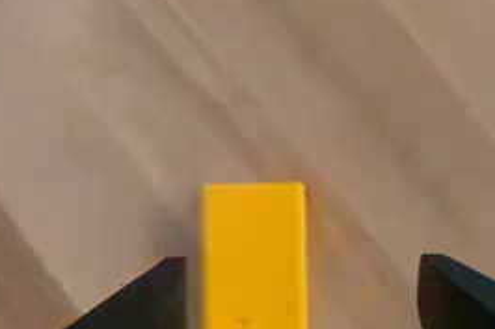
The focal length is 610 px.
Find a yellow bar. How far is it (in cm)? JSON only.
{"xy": [255, 261], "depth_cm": 17.0}
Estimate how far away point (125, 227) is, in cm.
19.0
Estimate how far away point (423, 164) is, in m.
0.182
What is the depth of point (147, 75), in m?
0.191
